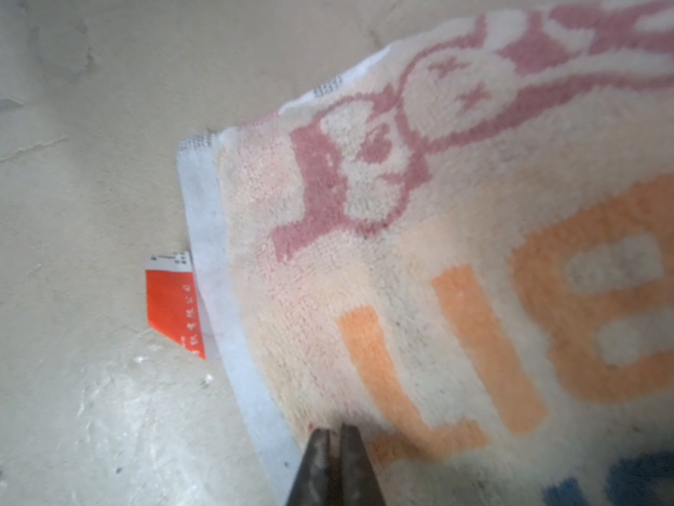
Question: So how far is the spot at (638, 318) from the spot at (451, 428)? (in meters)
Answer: 0.044 m

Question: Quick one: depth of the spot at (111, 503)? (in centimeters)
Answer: 10.5 cm

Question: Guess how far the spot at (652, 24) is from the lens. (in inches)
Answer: 2.9 in

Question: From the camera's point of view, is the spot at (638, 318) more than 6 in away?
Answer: No

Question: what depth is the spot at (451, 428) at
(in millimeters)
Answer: 84 mm

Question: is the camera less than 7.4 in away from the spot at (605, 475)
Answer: Yes

